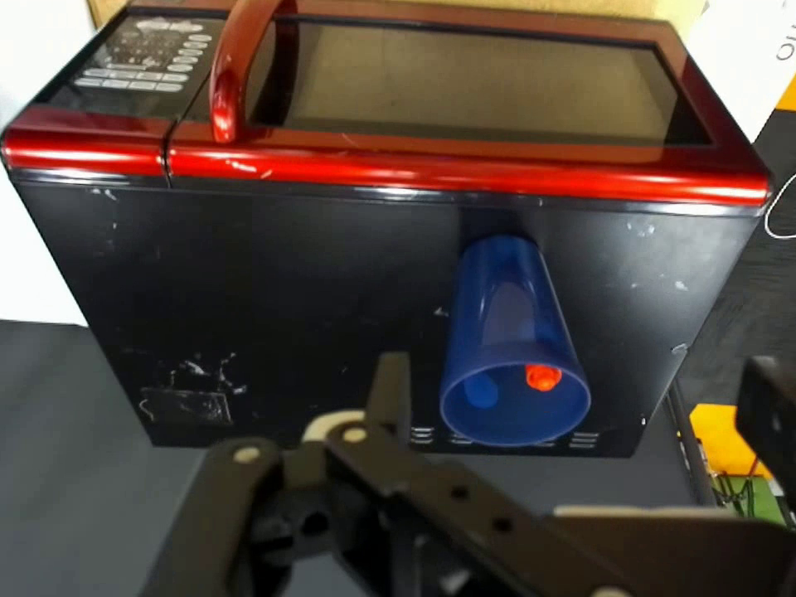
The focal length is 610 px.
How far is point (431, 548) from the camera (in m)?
0.097
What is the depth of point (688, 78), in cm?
47.4
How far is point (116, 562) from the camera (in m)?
0.629
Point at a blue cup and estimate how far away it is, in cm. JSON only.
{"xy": [514, 395], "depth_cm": 39.1}
